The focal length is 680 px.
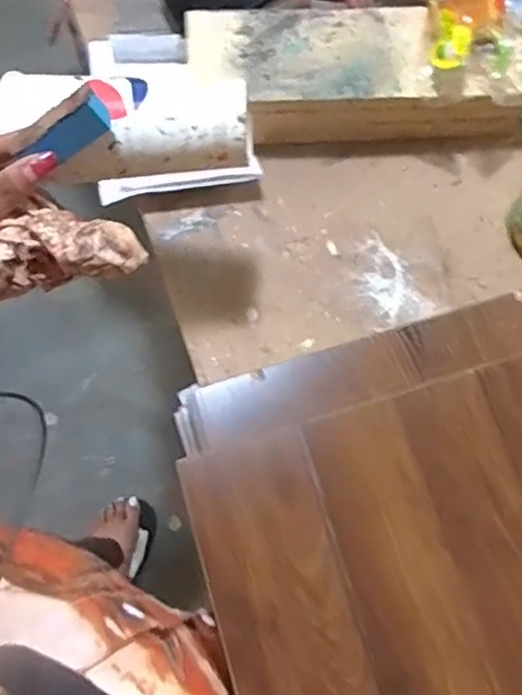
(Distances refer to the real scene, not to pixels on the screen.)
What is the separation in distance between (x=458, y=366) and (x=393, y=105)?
10.82 inches

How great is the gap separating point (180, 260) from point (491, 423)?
30.7cm

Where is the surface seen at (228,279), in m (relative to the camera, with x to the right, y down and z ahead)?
(-0.031, -0.066, 0.636)

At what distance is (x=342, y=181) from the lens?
688 mm

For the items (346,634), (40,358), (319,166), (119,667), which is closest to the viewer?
(119,667)

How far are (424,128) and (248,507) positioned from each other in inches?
16.66

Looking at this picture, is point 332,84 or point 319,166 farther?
point 319,166

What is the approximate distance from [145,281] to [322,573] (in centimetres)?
113.2

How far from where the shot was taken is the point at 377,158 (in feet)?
2.259

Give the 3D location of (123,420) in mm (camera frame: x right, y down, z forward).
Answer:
(-304, 157, 1524)

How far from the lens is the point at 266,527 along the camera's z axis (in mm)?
486

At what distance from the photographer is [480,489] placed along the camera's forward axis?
49.5cm

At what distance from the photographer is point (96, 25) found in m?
0.724

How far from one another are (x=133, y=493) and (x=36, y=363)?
0.372 m

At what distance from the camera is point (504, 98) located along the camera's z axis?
0.623 metres

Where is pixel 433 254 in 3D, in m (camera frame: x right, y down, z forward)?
(0.175, -0.095, 0.677)

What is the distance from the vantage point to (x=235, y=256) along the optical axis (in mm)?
641

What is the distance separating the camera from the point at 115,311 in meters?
1.547

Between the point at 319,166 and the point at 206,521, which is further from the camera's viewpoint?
the point at 319,166

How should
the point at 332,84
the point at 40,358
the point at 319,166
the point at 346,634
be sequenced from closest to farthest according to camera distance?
1. the point at 346,634
2. the point at 332,84
3. the point at 319,166
4. the point at 40,358

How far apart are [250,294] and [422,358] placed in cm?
18.8

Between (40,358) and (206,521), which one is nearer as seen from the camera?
(206,521)

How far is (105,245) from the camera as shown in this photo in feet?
1.284
